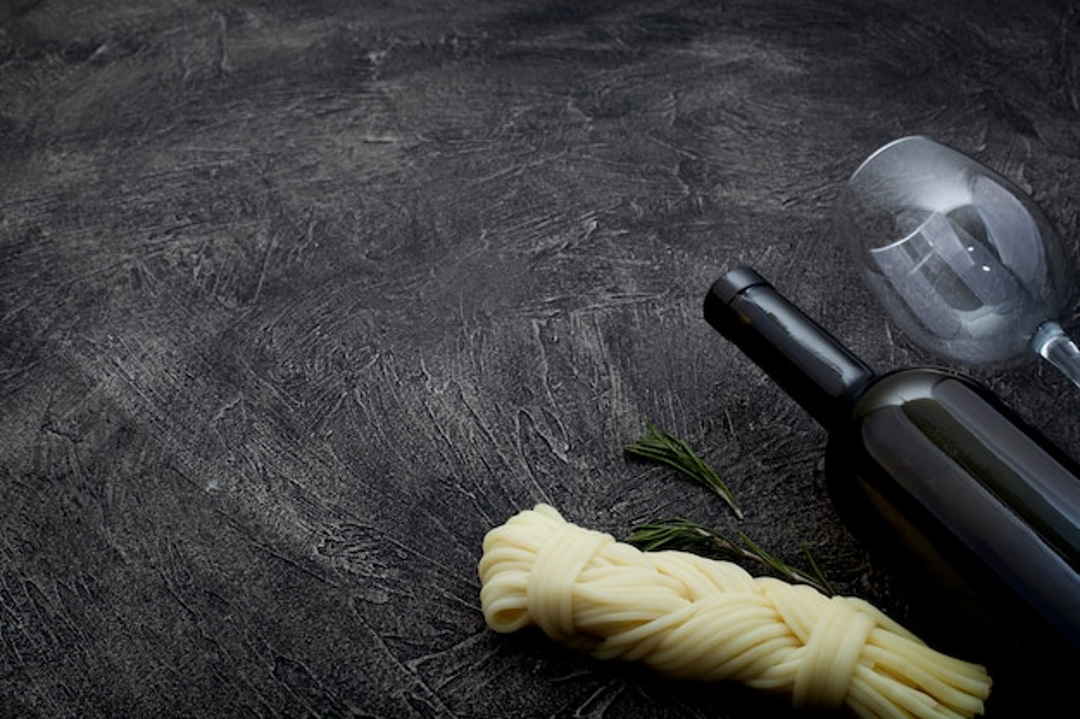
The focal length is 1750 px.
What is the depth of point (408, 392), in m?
0.882
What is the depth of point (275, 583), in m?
0.808
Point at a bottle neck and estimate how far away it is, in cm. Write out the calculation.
Position in the image: (787, 345)
Endpoints: (715, 283), (853, 402)
Apparent size = √((853 - 715)² + (402 - 283)²) = 182 px
True size ≈ 8.1 cm
Depth = focal length × true size / apparent size = 1750 × 8.1 / 182 = 77.9 cm
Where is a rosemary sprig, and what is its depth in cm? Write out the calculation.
Position in the image: (723, 549)
Endpoints: (634, 528), (835, 592)
Apparent size = √((835 - 634)² + (592 - 528)²) = 211 px
True size ≈ 9.8 cm
Depth = focal length × true size / apparent size = 1750 × 9.8 / 211 = 81.3 cm
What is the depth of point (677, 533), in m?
0.806
